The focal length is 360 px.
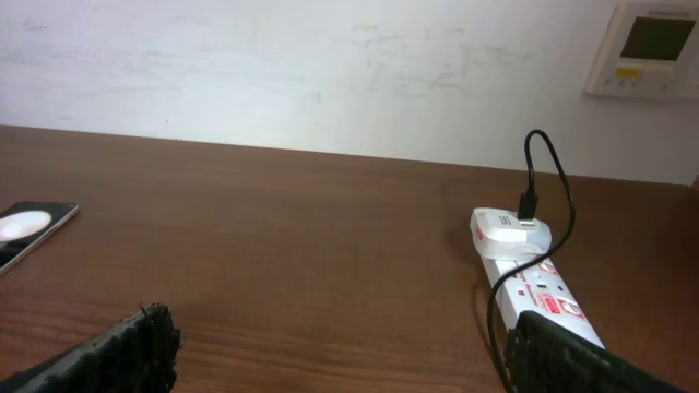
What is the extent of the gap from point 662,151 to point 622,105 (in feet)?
0.385

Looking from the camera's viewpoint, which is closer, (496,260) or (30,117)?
(496,260)

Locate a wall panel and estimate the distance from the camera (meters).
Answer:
[655, 49], 0.494 meters

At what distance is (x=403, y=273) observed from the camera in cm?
36.7

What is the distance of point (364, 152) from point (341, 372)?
1.364ft

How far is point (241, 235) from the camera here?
405 mm

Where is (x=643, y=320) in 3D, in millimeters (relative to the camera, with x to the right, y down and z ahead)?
(281, 118, 331)

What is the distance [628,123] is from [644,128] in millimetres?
28

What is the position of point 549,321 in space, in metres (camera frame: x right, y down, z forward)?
(0.048, 0.030, 0.083)

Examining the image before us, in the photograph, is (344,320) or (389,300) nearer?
(344,320)

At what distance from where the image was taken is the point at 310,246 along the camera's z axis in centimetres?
39.5

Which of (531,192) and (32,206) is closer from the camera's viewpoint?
(531,192)

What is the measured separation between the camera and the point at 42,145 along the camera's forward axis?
1.905 ft

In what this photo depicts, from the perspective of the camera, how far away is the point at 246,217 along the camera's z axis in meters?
0.437

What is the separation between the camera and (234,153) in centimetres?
60.3

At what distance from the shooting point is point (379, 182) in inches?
21.26

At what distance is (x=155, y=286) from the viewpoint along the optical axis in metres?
0.328

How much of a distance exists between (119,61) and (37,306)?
432 millimetres
